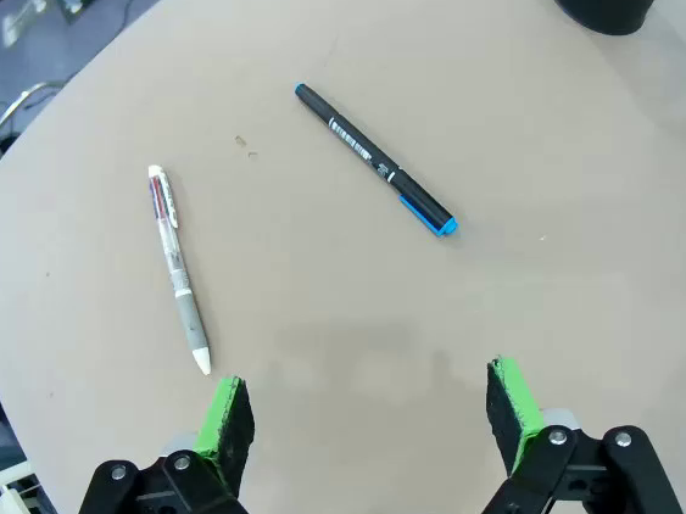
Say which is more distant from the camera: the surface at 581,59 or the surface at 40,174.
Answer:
the surface at 40,174
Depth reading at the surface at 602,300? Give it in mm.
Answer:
225 mm
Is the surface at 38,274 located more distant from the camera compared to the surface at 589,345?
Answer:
yes
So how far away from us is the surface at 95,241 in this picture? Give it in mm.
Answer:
288 mm
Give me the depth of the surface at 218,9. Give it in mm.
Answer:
294 mm
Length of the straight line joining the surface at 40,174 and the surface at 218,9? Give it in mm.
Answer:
201 mm
